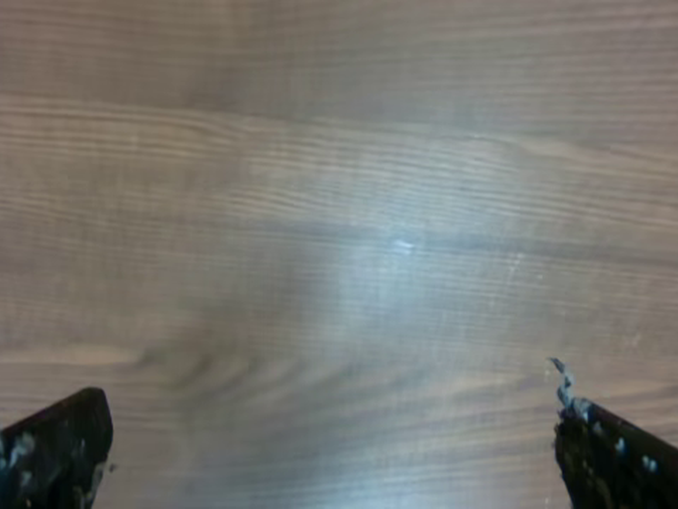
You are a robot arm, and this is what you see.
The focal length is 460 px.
What's the depth to point (24, 481)? Roughly is fine.
=> About 7cm.
What's the depth to point (643, 144)? Roughly is fine.
=> About 32cm.
What's the depth to point (310, 168)? Roughly is fine.
=> About 31cm.
What's the depth to point (627, 180)? Roughly is fine.
=> About 32cm.
What's the depth to point (654, 91)? Roughly is fine.
=> About 33cm.
What's the depth to point (478, 412)? Roughly is fine.
=> About 30cm.
